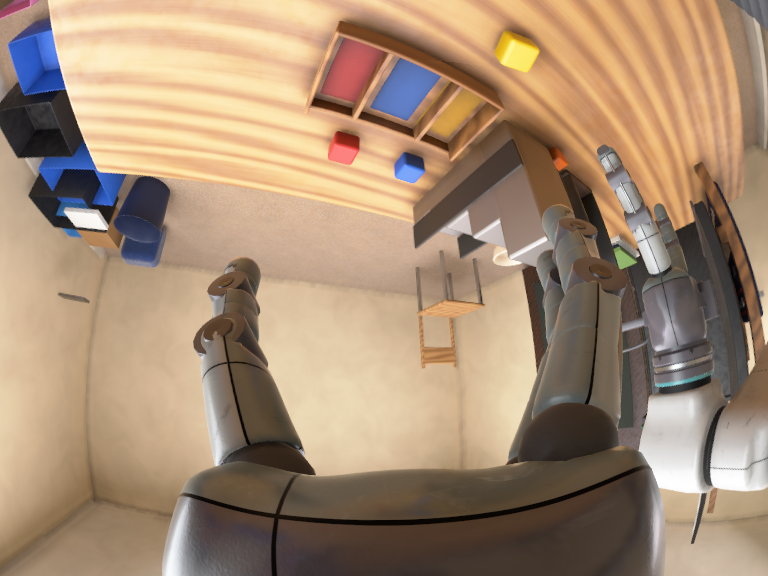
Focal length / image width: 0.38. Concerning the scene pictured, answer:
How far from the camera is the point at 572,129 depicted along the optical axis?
1.232 ft

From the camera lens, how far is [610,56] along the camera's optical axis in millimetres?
225

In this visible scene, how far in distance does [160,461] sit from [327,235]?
2692 millimetres

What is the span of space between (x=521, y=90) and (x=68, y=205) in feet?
8.603

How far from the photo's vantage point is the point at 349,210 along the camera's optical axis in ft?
6.233

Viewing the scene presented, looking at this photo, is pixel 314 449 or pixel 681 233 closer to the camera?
pixel 681 233

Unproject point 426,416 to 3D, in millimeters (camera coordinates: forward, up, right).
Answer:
(3262, -1547, 512)

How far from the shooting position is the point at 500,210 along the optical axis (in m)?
0.381

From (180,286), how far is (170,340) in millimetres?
563

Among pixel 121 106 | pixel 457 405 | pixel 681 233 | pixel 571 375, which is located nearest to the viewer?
pixel 571 375

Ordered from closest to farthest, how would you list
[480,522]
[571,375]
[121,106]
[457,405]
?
[480,522] < [571,375] < [121,106] < [457,405]

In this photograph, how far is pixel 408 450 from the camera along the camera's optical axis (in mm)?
3022

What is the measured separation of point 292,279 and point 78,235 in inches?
88.45

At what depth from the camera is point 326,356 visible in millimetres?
2984

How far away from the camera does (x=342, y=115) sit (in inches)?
13.97

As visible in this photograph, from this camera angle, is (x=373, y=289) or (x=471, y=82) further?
(x=373, y=289)

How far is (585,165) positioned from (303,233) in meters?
1.992

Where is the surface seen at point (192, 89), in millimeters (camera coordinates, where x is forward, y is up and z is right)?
(285, 284, -274)

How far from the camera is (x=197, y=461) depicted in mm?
2040

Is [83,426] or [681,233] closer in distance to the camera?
[681,233]

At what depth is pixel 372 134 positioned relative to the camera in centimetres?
42.1

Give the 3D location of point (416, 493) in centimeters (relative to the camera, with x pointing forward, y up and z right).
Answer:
(3.0, -2.5, 0.4)

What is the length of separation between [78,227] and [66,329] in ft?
3.328
